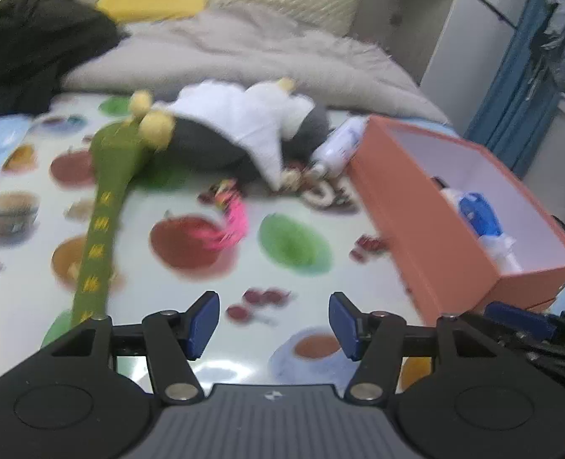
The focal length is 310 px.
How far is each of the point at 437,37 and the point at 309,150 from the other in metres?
1.824

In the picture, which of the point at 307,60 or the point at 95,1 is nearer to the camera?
the point at 307,60

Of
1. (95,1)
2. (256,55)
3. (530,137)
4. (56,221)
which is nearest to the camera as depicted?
(56,221)

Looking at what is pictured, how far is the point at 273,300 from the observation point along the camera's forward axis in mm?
314

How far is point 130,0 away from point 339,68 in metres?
1.329

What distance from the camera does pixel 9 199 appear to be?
0.977 ft

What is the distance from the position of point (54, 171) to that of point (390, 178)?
0.486 m

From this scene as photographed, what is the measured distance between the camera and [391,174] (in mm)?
419

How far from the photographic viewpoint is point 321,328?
301 mm

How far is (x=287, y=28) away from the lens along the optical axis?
1052 mm

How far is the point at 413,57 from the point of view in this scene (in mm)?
1802

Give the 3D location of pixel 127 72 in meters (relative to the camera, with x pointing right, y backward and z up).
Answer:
(-0.328, -0.545, 0.333)

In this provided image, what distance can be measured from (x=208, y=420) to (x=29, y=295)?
0.977ft

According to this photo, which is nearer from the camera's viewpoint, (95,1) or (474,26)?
(95,1)

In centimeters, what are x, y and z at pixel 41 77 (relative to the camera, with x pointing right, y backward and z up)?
(-48.7, -43.5, 30.8)

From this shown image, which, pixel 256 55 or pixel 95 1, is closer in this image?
pixel 256 55

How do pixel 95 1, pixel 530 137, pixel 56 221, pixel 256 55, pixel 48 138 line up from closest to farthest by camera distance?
pixel 56 221 < pixel 48 138 < pixel 256 55 < pixel 95 1 < pixel 530 137

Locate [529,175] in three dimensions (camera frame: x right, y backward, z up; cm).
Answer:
(192.5, -184.9, 40.9)

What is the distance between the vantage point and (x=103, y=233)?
280 mm

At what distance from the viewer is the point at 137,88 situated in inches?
22.01

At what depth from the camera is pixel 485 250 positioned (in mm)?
260

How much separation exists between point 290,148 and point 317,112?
0.078m

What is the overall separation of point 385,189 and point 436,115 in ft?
2.563
